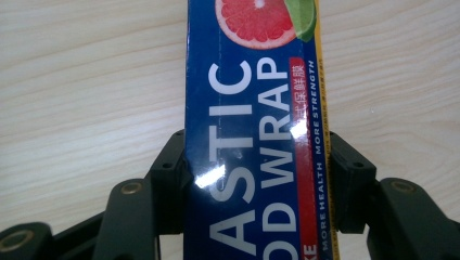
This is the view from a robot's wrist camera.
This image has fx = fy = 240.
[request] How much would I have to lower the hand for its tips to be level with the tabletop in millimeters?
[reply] 38 millimetres
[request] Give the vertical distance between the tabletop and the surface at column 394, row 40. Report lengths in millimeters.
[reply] 0 millimetres
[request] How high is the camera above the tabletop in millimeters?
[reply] 150 millimetres
